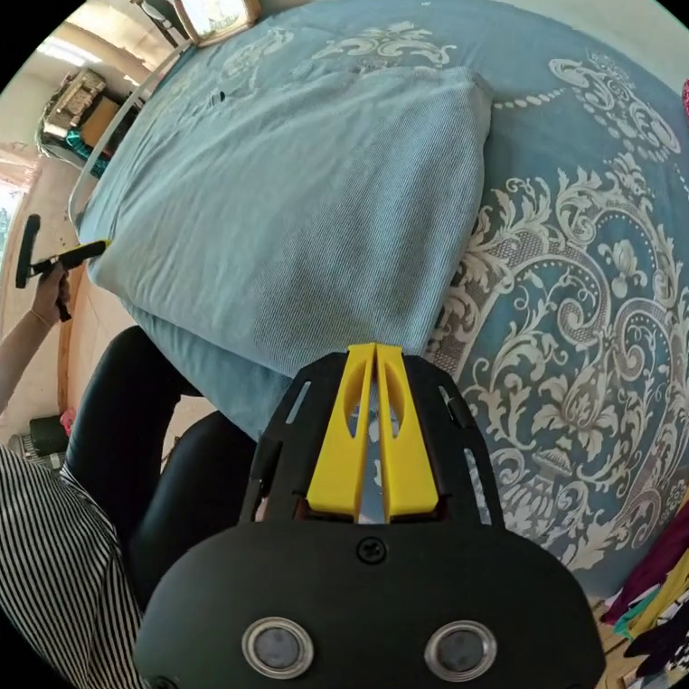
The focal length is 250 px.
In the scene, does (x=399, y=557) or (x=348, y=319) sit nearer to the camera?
(x=399, y=557)

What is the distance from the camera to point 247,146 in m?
0.33

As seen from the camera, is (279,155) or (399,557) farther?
(279,155)

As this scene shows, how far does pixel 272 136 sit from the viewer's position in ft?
1.02

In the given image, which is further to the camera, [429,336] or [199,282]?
[199,282]

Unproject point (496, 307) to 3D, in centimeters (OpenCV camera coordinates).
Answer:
(15.2, -3.9, 22.4)

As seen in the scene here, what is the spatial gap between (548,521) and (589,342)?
207 millimetres

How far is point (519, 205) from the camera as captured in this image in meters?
0.21

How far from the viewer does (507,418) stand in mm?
211

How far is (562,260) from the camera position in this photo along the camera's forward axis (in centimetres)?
19.9

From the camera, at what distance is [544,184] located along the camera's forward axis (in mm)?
203

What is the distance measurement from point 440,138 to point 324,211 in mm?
165

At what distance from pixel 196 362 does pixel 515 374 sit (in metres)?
0.41

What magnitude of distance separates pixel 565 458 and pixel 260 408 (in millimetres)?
357

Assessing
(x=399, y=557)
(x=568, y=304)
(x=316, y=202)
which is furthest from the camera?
(x=316, y=202)

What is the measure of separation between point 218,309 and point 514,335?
1.133 feet

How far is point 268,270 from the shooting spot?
0.913ft

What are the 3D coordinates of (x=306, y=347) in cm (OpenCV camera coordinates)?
(-4.0, 0.3, 26.1)

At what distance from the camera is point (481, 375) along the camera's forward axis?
22.4 centimetres

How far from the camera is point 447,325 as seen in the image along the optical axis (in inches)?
9.47

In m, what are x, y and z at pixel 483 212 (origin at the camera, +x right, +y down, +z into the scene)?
(0.150, -0.149, 0.232)

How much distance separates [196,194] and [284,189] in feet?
0.67

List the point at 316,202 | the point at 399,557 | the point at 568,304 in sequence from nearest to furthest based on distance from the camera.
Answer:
the point at 399,557 < the point at 568,304 < the point at 316,202
